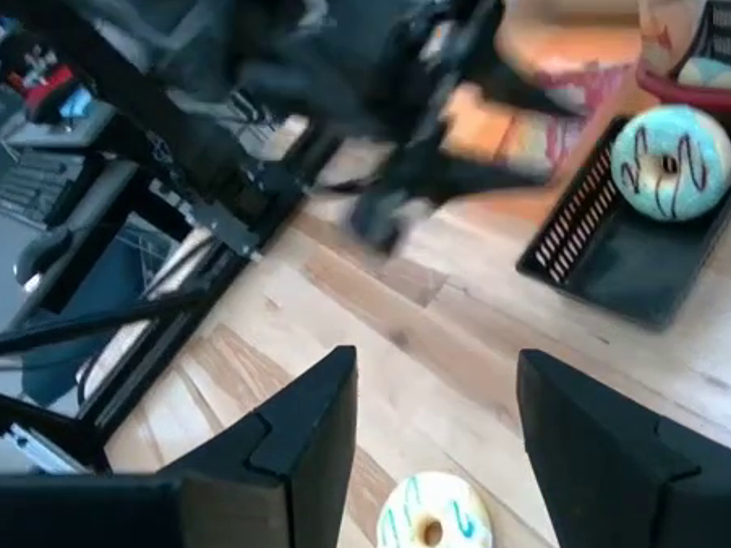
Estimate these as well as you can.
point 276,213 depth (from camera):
0.696 metres
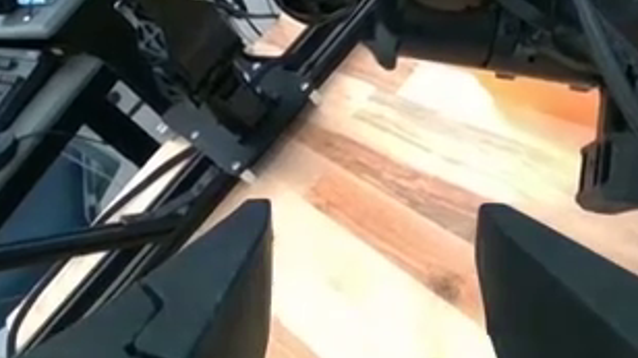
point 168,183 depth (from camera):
0.747 metres
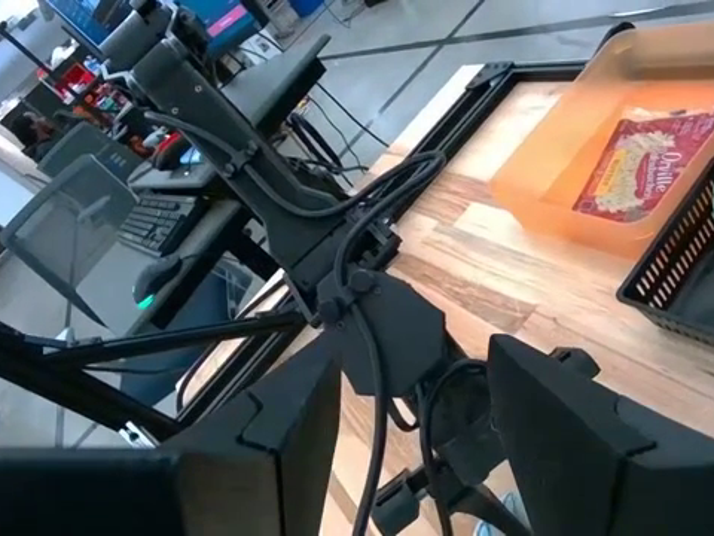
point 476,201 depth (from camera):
0.632 metres
